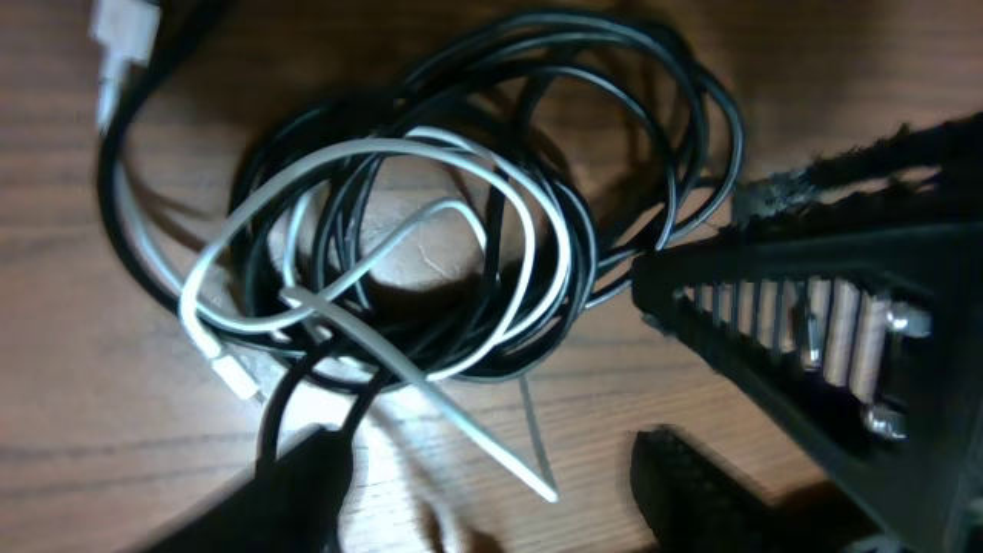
If a cloth is pulled across the picture starting from the left edge, which gets covered first: the black coil located at <616, 183> or the white connector located at <119, 36>?
1: the black coil
2: the white connector
2
If the black coil located at <616, 183> were picked up and set down right beside the white connector located at <119, 36>, would it have moved mostly toward the camera or away from the camera?
1: away from the camera
2: toward the camera
2
If the white connector located at <119, 36> should be pushed toward the black coil located at <616, 183>, do the fingers go on its left or right side in the camera image?
1: left
2: right
1
For the black coil located at <616, 183> and the white connector located at <119, 36> to be equally far from the camera by moving only the white connector located at <119, 36>, should the white connector located at <119, 36> go away from the camera or toward the camera?
1: away from the camera
2: toward the camera
1
